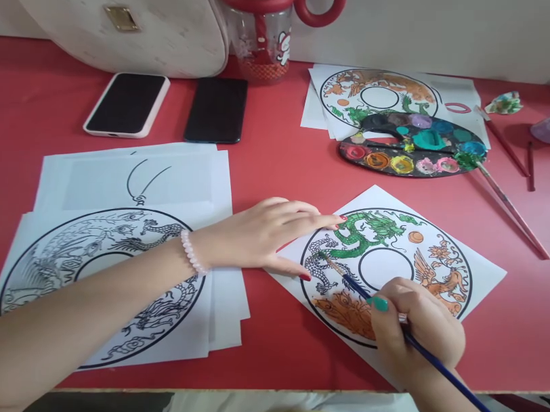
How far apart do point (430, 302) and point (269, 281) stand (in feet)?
0.486

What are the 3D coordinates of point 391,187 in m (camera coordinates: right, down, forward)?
(0.157, -0.033, 0.271)

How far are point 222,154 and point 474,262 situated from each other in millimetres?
361

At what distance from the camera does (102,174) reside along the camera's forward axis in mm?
293

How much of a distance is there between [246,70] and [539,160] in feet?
1.585

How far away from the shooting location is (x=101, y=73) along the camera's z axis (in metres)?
0.361

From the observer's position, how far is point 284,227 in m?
0.202

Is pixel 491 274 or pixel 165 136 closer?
pixel 491 274

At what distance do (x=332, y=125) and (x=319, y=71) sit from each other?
0.493 ft

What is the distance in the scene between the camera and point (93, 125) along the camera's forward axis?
0.312 meters

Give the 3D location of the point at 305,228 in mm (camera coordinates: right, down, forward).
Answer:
(29, 28, 198)

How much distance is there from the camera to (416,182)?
0.894 ft

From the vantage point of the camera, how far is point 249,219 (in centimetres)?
22.0

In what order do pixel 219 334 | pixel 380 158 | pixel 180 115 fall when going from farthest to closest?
pixel 180 115
pixel 380 158
pixel 219 334

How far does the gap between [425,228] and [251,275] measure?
0.221 meters

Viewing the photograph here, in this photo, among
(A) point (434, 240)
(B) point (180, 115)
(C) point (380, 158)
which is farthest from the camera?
(B) point (180, 115)

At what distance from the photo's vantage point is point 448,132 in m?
0.301

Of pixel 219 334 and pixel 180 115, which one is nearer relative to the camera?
pixel 219 334

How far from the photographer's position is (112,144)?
0.310 meters

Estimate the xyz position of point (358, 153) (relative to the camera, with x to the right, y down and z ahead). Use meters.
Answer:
(0.118, -0.097, 0.290)

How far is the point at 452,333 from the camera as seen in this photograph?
0.124 meters

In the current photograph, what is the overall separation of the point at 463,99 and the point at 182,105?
45.8 centimetres

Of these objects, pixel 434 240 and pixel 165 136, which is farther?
pixel 165 136
